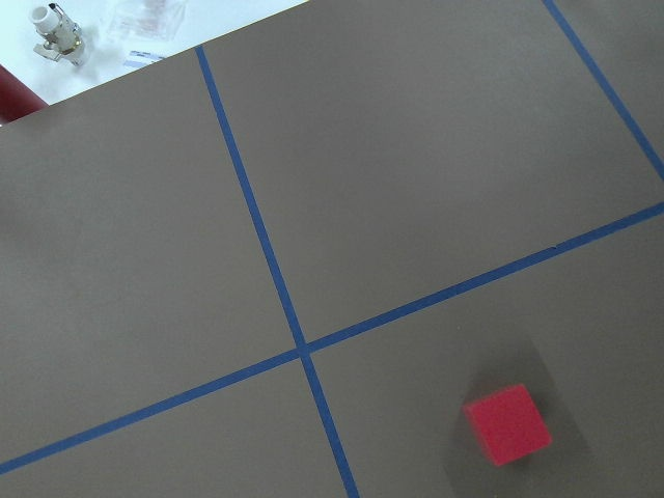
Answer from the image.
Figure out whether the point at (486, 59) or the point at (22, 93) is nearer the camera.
point at (486, 59)

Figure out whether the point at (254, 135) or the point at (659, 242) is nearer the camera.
point at (659, 242)

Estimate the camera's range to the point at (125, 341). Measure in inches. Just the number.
19.7

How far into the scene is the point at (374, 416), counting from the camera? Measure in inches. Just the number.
17.8

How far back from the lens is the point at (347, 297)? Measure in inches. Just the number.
19.1

